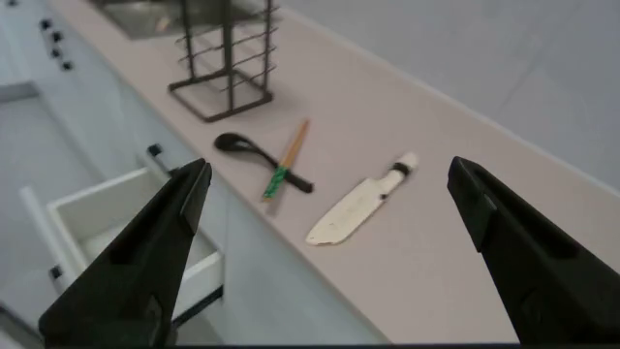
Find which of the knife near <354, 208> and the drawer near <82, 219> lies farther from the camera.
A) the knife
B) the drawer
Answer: B) the drawer
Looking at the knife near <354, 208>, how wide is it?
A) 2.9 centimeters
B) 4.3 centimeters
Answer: B) 4.3 centimeters
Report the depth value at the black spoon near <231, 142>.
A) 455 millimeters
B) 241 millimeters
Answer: A) 455 millimeters
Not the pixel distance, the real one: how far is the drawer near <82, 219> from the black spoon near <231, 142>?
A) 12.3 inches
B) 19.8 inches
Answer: B) 19.8 inches
